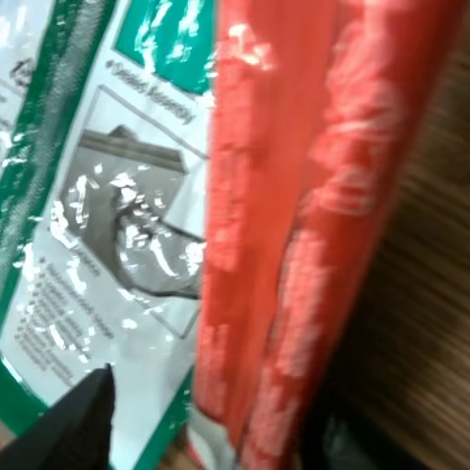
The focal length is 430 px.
Question: Should the TCP slide left or right to align with the packet near (38, 268)?
Answer: left

Question: how much further does the gripper need to advance to be level with the packet near (38, 268)
Answer: 0.034 meters

Question: From the camera's perspective on the wrist, up or down to point at the packet near (38, 268)?
Answer: up

